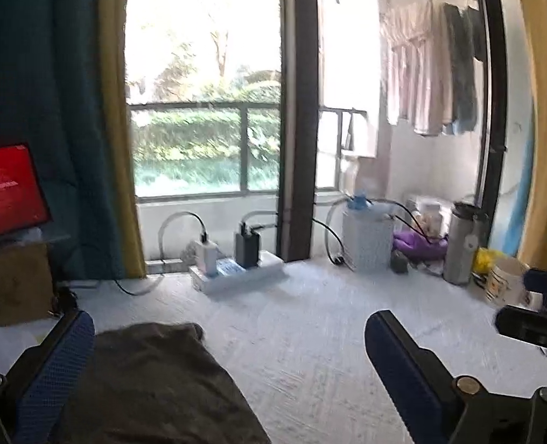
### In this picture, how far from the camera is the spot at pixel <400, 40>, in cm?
About 156.5 centimeters

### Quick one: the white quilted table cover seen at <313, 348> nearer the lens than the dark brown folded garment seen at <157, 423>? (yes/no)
No

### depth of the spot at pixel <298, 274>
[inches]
About 27.4 inches

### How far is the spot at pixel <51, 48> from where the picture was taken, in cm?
About 39.9 centimeters

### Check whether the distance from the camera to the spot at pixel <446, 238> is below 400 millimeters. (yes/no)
No

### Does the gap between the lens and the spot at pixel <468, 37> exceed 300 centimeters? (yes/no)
No

